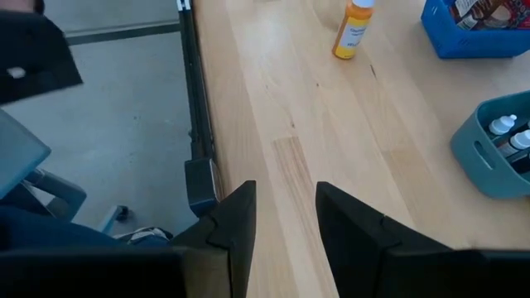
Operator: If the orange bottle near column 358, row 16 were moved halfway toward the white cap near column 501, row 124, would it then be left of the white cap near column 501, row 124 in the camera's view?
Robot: Yes.
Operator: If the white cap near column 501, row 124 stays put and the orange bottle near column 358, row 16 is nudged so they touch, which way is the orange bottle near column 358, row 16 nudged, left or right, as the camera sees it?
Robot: Right.
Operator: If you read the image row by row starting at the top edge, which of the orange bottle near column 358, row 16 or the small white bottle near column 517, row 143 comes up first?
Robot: The orange bottle.
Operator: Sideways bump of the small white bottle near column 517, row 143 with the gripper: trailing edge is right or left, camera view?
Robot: Left.
